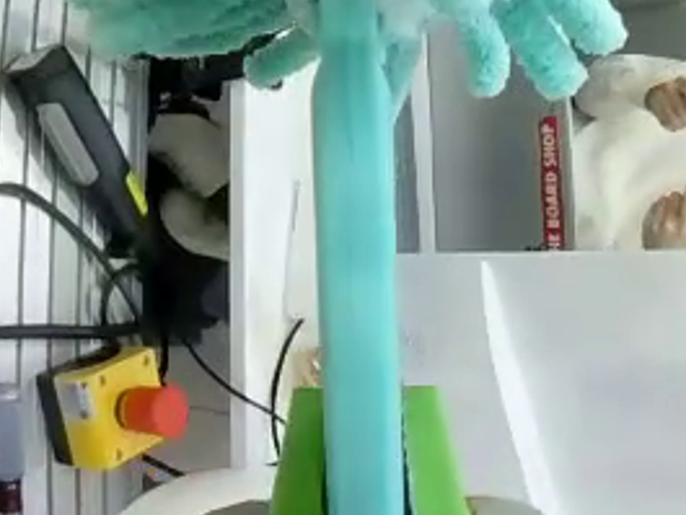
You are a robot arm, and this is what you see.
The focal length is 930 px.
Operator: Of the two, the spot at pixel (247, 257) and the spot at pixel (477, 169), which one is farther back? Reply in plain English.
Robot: The spot at pixel (477, 169) lies farther out.
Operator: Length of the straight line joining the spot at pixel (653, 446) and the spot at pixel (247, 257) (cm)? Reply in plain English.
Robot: Around 37.2 cm.
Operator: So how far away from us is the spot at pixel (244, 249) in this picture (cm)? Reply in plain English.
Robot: Depth: 76.3 cm.
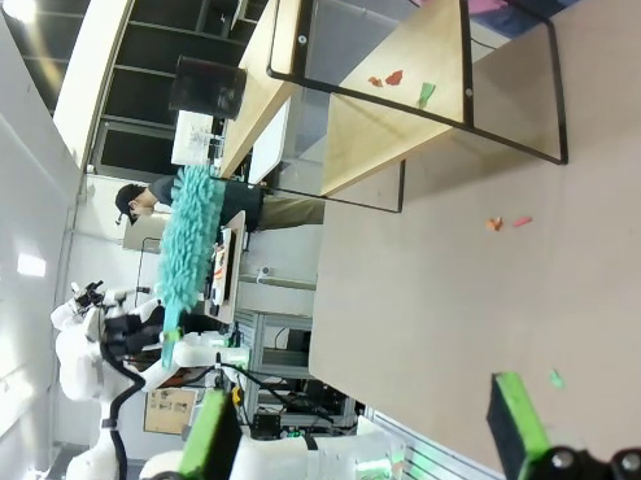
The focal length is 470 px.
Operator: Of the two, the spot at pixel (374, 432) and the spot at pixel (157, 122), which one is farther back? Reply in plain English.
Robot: The spot at pixel (157, 122) lies farther out.
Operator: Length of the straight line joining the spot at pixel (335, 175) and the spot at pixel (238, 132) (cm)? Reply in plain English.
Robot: Around 19.2 cm.
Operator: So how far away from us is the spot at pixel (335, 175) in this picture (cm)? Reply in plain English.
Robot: Depth: 75.3 cm.
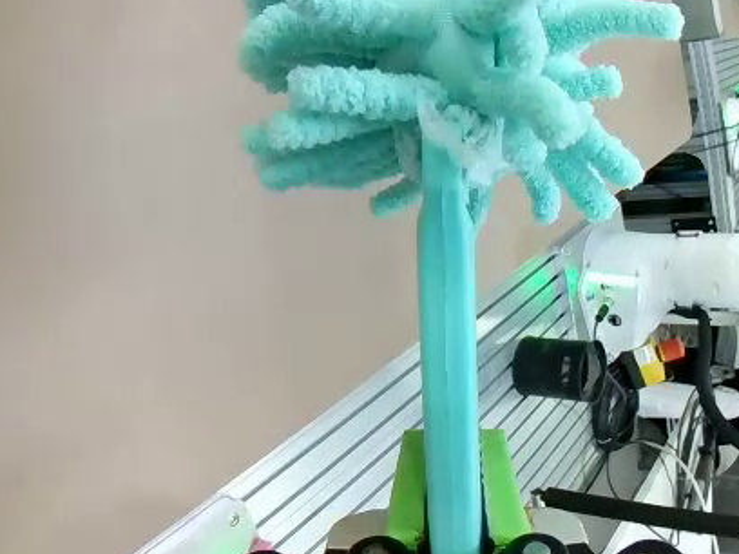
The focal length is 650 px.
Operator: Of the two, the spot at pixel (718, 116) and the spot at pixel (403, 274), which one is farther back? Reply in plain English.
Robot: The spot at pixel (718, 116) lies farther out.
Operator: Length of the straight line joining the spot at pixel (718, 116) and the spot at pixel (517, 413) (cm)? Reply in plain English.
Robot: Around 140.3 cm.
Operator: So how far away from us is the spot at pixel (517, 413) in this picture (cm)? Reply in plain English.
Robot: Depth: 85.6 cm.
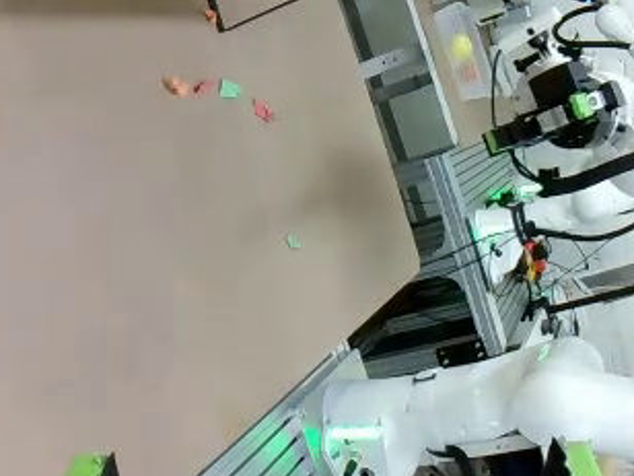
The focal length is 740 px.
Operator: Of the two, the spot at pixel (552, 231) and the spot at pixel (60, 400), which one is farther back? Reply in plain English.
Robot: The spot at pixel (552, 231) lies farther out.
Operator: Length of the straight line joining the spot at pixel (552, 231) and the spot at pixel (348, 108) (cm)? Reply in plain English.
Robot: Around 127.6 cm.
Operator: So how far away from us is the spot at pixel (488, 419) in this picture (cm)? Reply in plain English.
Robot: Depth: 97.1 cm.
